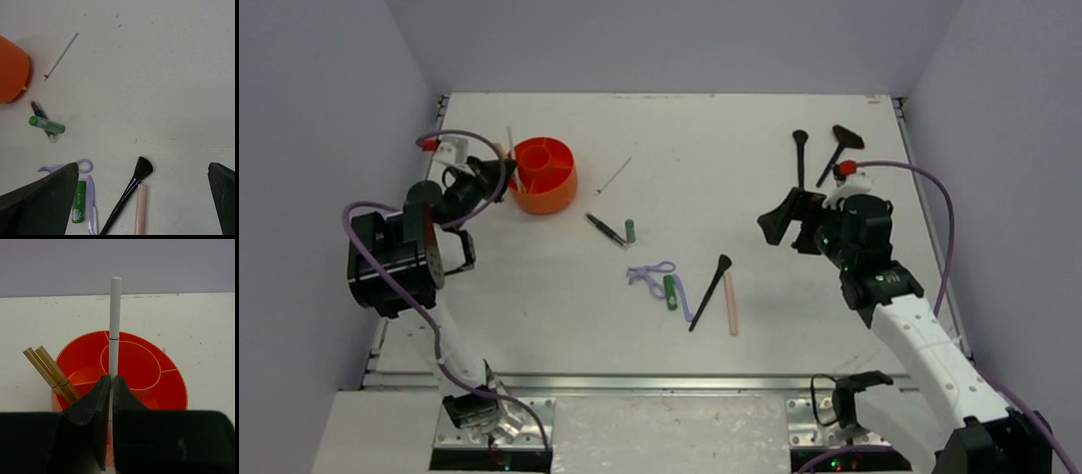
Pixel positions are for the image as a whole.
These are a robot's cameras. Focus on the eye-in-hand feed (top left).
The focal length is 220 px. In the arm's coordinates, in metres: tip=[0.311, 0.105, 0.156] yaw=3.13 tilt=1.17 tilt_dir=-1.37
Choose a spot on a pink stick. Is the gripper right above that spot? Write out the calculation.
Pink stick: at (138, 224)
Spot straight below the gripper: (198, 182)
Offset right in the picture: about -0.086 m
Offset up in the picture: about -0.056 m
Picture right, in the arm's axes = (cos(yaw), sin(yaw)) = (cos(3.13), sin(3.13)) = (-1.000, 0.012)
Picture up, in the arm's axes = (-sin(yaw), cos(yaw)) = (-0.012, -1.000)
Move = offset right * picture right + offset up * picture up = -0.086 * (-1.000, 0.012) + (-0.056) * (-0.012, -1.000) = (0.087, 0.055) m
New position = tip + move = (0.311, 0.105) + (0.087, 0.055) = (0.398, 0.160) m
Distance to move = sqrt(0.087^2 + 0.055^2) = 0.103 m
Lined up (within 0.02 m)? 0.103 >= 0.02, so no
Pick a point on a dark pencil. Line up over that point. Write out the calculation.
Dark pencil: at (36, 108)
Spot straight below the gripper: (198, 182)
Offset right in the picture: about -0.324 m
Offset up in the picture: about 0.164 m
Picture right, in the arm's axes = (cos(yaw), sin(yaw)) = (cos(3.13), sin(3.13)) = (-1.000, 0.012)
Picture up, in the arm's axes = (-sin(yaw), cos(yaw)) = (-0.012, -1.000)
Move = offset right * picture right + offset up * picture up = -0.324 * (-1.000, 0.012) + 0.164 * (-0.012, -1.000) = (0.322, -0.168) m
New position = tip + move = (0.311, 0.105) + (0.322, -0.168) = (0.633, -0.063) m
Distance to move = sqrt(0.322^2 + (-0.168)^2) = 0.363 m
Lined up before the move (within 0.02 m)? 0.363 >= 0.02, so no
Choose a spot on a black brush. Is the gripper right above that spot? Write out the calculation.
Black brush: at (122, 202)
Spot straight below the gripper: (198, 182)
Offset right in the picture: about -0.114 m
Offset up in the picture: about -0.026 m
Picture right, in the arm's axes = (cos(yaw), sin(yaw)) = (cos(3.13), sin(3.13)) = (-1.000, 0.012)
Picture up, in the arm's axes = (-sin(yaw), cos(yaw)) = (-0.012, -1.000)
Move = offset right * picture right + offset up * picture up = -0.114 * (-1.000, 0.012) + (-0.026) * (-0.012, -1.000) = (0.114, 0.025) m
New position = tip + move = (0.311, 0.105) + (0.114, 0.025) = (0.425, 0.130) m
Distance to move = sqrt(0.114^2 + 0.025^2) = 0.117 m
Lined up (within 0.02 m)? 0.117 >= 0.02, so no
